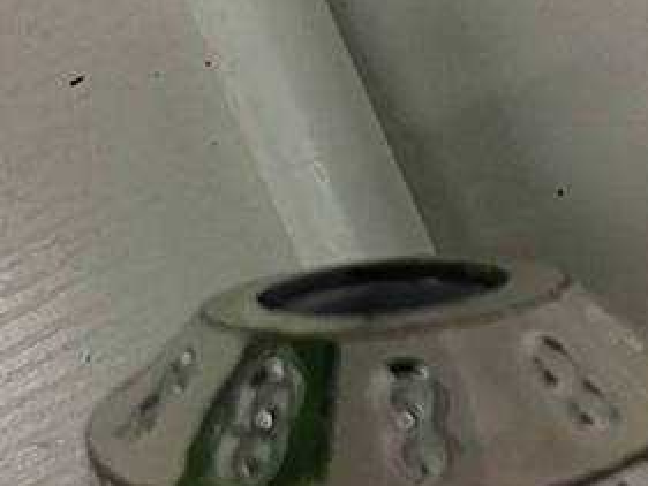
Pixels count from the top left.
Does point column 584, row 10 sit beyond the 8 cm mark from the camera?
Yes
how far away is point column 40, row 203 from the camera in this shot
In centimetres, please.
Roughly 16.2 cm.
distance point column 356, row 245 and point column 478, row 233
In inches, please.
They're about 1.6 in apart.
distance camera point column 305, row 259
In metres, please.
It's about 0.159 m away.
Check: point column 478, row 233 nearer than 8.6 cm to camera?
No
